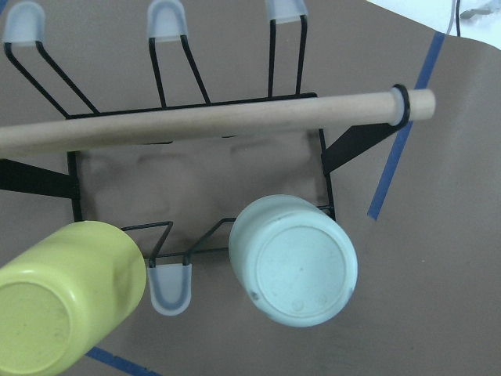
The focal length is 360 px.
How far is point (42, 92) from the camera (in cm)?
33.5
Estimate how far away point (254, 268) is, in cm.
17.8
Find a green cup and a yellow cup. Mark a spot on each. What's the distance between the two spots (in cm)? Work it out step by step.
Green cup: at (295, 261), depth ≈ 17.9 cm
Yellow cup: at (66, 298), depth ≈ 16.9 cm
Gap across the image ≈ 10.9 cm
Depth gap = 17.9 - 16.9 = 1.0 cm
Straight-line distance = √(gap across the image² + depth gap²) = √(10.9² + 1.0²) = 10.9 cm
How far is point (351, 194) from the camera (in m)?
0.337
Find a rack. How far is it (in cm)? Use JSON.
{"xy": [341, 150], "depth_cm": 26.5}
